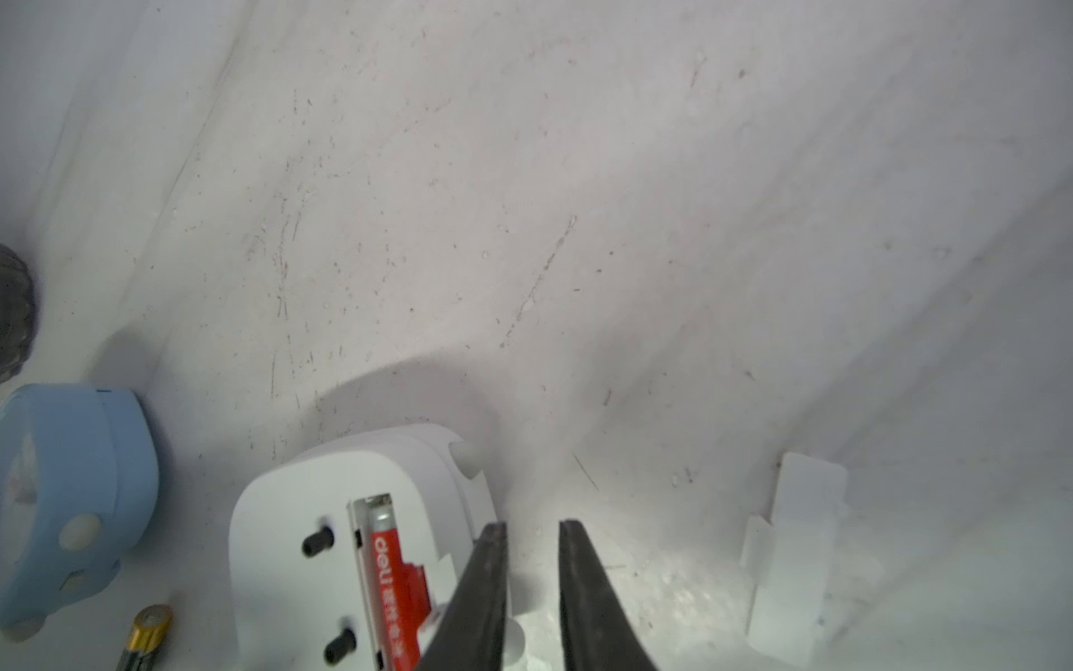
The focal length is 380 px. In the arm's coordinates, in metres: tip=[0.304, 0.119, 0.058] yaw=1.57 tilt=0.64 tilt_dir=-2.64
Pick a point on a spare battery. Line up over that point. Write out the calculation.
Spare battery: pixel (146, 633)
Where the gripper would land: (572, 489)
Gap right in the image ≈ -0.214 m
Gap up in the image ≈ -0.085 m
Image right, in the arm's axes = (cos(yaw), sin(yaw)) = (cos(1.57), sin(1.57)) = (0.001, 1.000)
Image up, in the arm's axes = (-sin(yaw), cos(yaw)) = (-1.000, 0.001)
Move = gap right × image right + gap up × image up = -0.214 × (0.001, 1.000) + (-0.085) × (-1.000, 0.001) = (0.085, -0.214) m
Target = tip + move = (0.304, 0.119) + (0.085, -0.214) = (0.389, -0.095) m
Length of the move = √(0.085² + (-0.214)²) = 0.230 m
Lined up already (within 0.02 m)? 0.230 ≥ 0.02, so no
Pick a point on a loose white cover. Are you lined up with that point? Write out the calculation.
Loose white cover: pixel (800, 552)
Where the gripper would land: (572, 489)
Gap right in the image ≈ 0.070 m
Gap up in the image ≈ -0.010 m
Image right, in the arm's axes = (cos(yaw), sin(yaw)) = (cos(1.57), sin(1.57)) = (0.001, 1.000)
Image up, in the arm's axes = (-sin(yaw), cos(yaw)) = (-1.000, 0.001)
Move = gap right × image right + gap up × image up = 0.070 × (0.001, 1.000) + (-0.010) × (-1.000, 0.001) = (0.010, 0.070) m
Target = tip + move = (0.304, 0.119) + (0.010, 0.070) = (0.314, 0.189) m
Length of the move = √(0.010² + 0.070²) = 0.071 m
Lined up (within 0.02 m)? 0.071 ≥ 0.02, so no
